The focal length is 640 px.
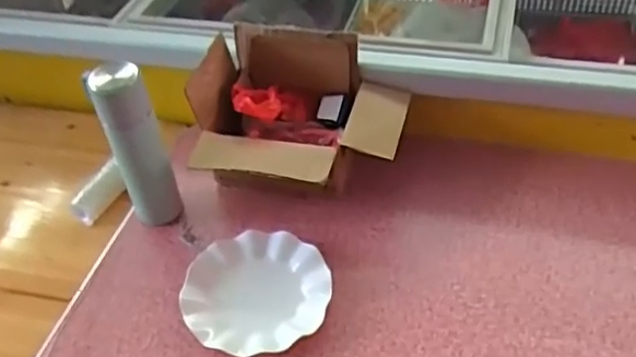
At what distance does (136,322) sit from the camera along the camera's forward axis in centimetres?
78.2

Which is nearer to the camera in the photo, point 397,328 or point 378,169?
point 397,328

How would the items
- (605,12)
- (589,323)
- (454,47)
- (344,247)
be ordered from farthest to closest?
(605,12) > (454,47) > (344,247) > (589,323)

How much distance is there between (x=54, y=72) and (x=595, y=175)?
2.976 feet

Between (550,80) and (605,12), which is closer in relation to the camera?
(550,80)

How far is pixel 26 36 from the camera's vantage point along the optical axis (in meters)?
1.113

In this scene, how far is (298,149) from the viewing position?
0.826 metres

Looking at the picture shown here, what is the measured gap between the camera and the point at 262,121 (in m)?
0.913

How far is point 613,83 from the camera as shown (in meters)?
0.909

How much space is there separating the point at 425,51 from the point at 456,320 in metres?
0.392

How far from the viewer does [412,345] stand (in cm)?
74.6

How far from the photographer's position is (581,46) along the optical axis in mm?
1465

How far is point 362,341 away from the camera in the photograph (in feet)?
2.474

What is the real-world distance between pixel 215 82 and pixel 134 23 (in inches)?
8.50

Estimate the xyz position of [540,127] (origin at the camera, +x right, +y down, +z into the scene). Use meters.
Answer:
(0.320, -0.074, 0.932)

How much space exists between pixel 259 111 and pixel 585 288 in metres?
0.465

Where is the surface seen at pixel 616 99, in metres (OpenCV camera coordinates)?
(0.418, -0.110, 0.909)

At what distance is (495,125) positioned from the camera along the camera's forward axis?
934 mm

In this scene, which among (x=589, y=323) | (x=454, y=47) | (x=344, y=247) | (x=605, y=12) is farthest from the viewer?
(x=605, y=12)

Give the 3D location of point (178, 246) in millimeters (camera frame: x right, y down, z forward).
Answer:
(-190, 92, 872)

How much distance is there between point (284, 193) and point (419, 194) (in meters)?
0.188

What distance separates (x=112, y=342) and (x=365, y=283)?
316 millimetres

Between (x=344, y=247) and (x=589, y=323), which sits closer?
(x=589, y=323)
